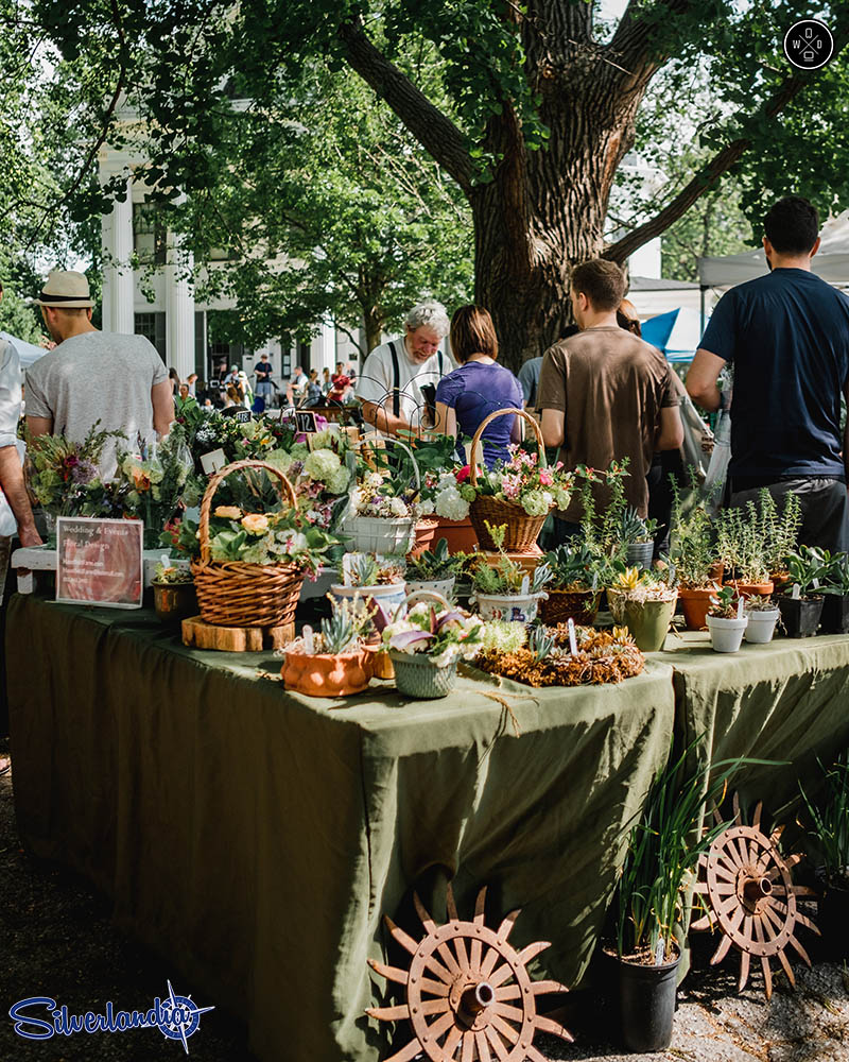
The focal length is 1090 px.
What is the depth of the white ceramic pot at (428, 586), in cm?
267.2
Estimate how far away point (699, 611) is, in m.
2.887
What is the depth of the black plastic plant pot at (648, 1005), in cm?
235.2
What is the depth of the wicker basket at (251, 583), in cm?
252.0
